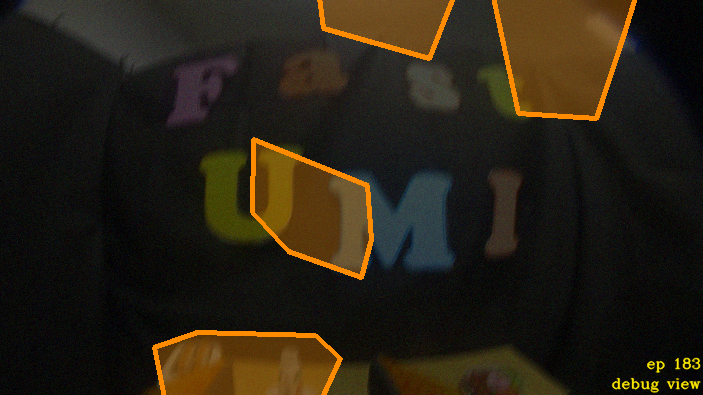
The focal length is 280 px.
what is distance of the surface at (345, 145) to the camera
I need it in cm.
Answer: 76 centimetres
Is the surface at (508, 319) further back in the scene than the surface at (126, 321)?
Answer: yes
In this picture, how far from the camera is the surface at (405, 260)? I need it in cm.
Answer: 74 centimetres
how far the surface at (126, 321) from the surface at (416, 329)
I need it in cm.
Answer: 97 centimetres
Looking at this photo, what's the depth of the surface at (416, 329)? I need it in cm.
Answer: 74 centimetres
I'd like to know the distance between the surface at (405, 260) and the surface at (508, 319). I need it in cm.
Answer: 50 centimetres
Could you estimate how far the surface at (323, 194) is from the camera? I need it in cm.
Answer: 74 centimetres
